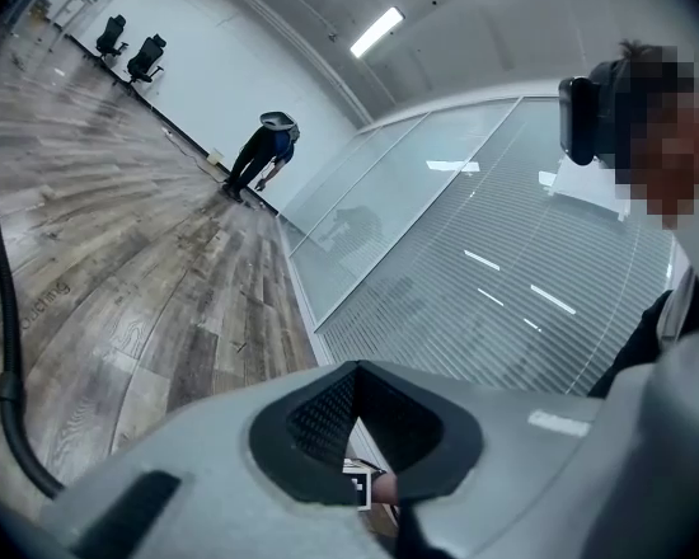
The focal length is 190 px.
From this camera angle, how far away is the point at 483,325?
56.2 centimetres

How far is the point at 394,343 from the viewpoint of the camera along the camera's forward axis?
29.44 inches

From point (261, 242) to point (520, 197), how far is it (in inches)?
77.20

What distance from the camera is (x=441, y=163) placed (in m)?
1.104

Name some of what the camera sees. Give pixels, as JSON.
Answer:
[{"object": "glass wall", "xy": [473, 266]}]

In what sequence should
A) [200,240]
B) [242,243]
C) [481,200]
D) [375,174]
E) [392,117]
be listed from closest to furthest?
1. [481,200]
2. [200,240]
3. [242,243]
4. [375,174]
5. [392,117]

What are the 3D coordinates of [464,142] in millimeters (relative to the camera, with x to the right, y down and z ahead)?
(812, -963, 1049)

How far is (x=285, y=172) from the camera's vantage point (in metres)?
3.437

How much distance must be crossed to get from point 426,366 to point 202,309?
0.828 metres

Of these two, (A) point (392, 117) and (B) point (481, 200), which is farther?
(A) point (392, 117)

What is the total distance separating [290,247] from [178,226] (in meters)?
1.329

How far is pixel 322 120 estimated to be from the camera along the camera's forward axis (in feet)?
10.413

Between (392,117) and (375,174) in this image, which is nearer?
(375,174)

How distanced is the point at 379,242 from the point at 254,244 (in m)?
1.086

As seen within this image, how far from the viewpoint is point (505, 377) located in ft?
1.459

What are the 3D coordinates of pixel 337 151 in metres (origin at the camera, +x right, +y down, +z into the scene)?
(-0.268, -2.717, 3.610)

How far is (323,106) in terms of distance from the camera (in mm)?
3042

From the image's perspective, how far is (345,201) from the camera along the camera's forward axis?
1.785 metres
